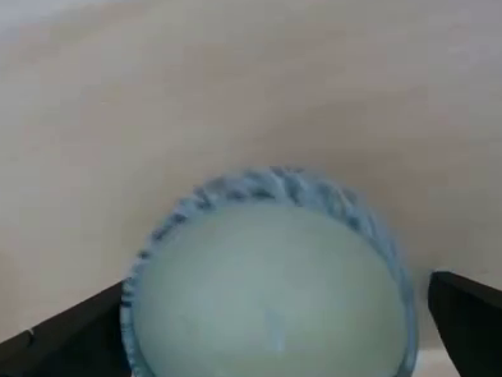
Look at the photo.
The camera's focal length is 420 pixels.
Query: Fingertips to the blue-rimmed tealight candle located at (268, 313), what's the distance? Tell me briefly.
Result: 2.7 cm.
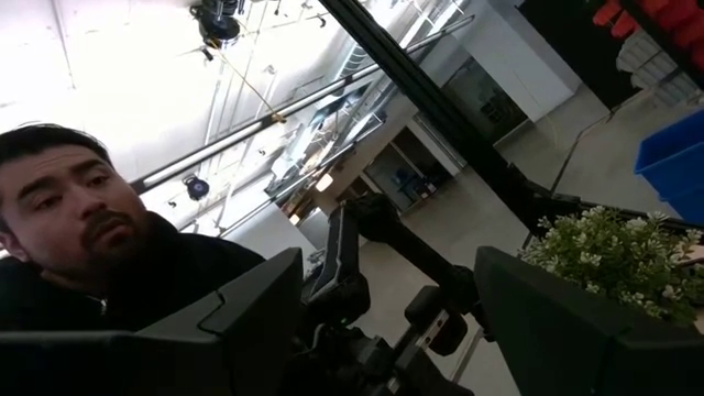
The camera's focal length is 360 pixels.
Query: Fingertips to the plant located at (616, 259), what's the distance? Tell me briefly.
Result: 37.9 cm.
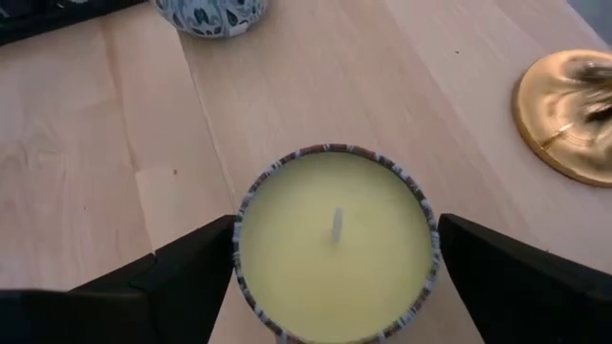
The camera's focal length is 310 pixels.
Query: Fingertips to the yellow candle located at (334, 243), what's the distance? Tell me briefly.
Result: 1.9 cm.
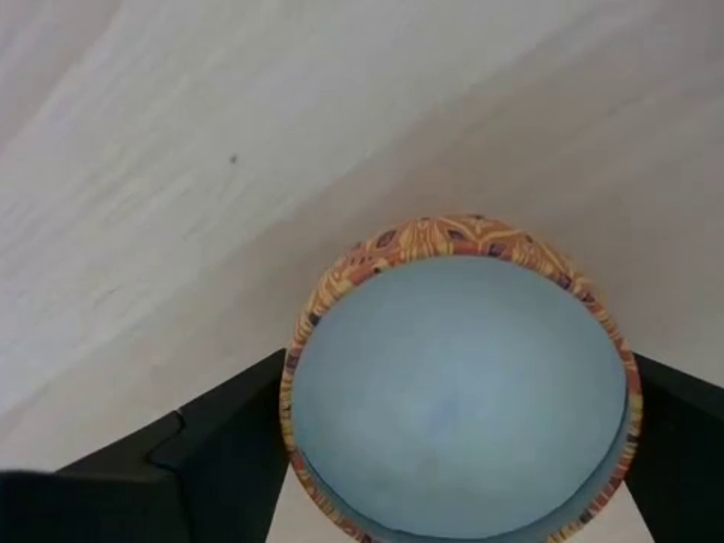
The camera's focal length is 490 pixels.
Query: Fingertips to the round patterned candle tin located at (459, 394), what's the distance? Tell me briefly.
Result: 3.0 cm.
